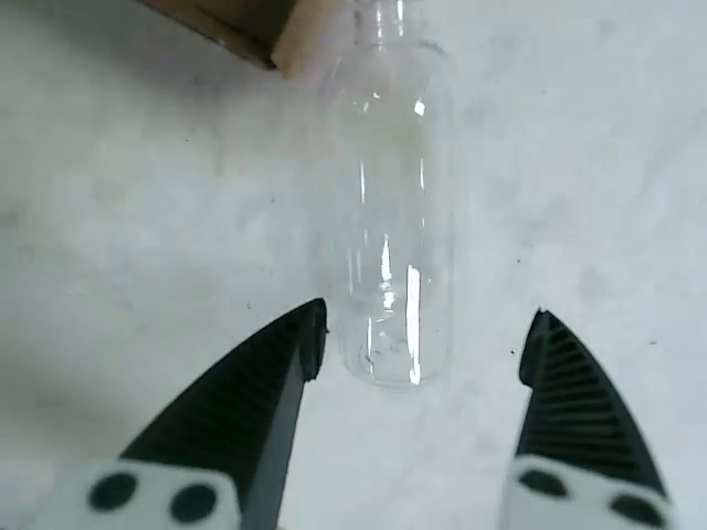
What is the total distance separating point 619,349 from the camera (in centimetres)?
19.8

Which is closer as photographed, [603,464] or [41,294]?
[603,464]

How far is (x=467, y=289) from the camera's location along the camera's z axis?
0.187 metres

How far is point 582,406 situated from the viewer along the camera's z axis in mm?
95

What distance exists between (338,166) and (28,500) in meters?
0.200

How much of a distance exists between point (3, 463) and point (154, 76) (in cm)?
17.3

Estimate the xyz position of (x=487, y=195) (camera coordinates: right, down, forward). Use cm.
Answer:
(4.4, -2.5, 17.6)

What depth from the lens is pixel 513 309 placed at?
0.625 ft

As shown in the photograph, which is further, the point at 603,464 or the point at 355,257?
the point at 355,257

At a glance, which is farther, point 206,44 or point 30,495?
point 30,495

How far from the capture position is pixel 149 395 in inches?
7.81

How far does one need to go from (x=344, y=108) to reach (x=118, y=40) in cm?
7.4

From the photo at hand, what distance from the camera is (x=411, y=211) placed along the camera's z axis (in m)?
0.176

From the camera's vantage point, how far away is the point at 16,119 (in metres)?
0.162

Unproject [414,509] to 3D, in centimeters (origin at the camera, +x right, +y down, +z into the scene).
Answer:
(2.3, 10.9, 22.3)

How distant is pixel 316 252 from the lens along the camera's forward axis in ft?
0.590

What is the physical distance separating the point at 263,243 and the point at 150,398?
8.1cm
